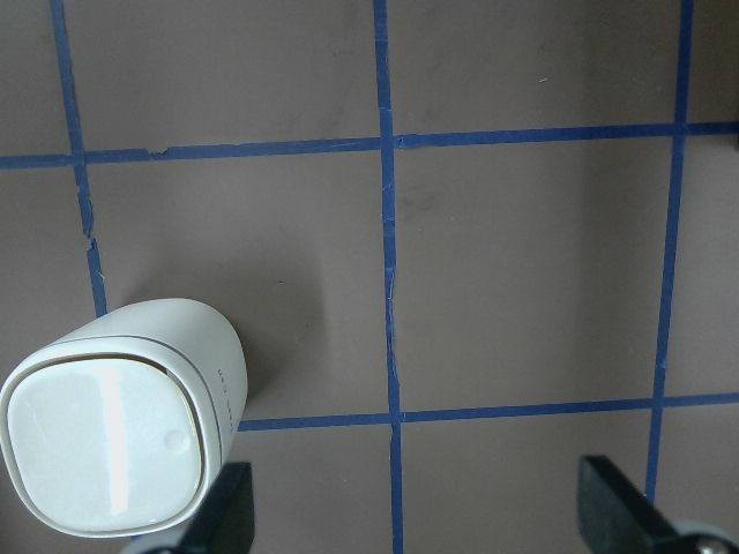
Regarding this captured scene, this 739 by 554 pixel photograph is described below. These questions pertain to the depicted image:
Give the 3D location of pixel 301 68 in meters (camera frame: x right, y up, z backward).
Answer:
(-0.057, 0.157, -0.409)

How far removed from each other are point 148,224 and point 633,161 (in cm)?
39.7

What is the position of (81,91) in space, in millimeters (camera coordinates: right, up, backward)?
(-225, 139, -406)

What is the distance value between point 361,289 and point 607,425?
25.9 cm

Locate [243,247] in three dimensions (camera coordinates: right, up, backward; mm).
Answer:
(-110, 21, -439)

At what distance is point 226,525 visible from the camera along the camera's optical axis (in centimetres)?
12.0

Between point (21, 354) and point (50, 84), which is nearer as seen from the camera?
point (50, 84)

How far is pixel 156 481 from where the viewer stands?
33.1 cm

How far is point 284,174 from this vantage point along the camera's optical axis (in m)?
0.427

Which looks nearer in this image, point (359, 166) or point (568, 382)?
point (359, 166)

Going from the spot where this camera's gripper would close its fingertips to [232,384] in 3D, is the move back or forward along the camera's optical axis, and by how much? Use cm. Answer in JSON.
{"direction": "forward", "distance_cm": 23.8}

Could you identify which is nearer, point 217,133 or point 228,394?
point 228,394

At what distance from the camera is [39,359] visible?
313mm

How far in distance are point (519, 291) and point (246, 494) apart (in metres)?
0.356

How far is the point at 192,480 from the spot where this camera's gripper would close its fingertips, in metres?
0.226

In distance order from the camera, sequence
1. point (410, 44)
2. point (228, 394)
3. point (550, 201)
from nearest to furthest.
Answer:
point (228, 394) → point (410, 44) → point (550, 201)

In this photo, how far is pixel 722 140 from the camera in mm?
432

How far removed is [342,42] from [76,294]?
297 mm

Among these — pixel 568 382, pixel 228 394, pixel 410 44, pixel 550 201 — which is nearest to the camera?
pixel 228 394

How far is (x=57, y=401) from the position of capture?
316 mm

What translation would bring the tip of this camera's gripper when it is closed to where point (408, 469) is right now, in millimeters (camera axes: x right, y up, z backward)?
(18, -119, -329)

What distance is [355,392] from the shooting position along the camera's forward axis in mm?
470

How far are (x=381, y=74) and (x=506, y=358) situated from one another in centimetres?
26.0

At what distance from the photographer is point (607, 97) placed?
0.422 m

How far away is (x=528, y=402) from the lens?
1.569 feet

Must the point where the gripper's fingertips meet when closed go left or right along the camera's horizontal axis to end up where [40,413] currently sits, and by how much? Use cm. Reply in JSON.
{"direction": "left", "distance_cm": 21.1}

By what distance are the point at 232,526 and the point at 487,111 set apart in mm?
371
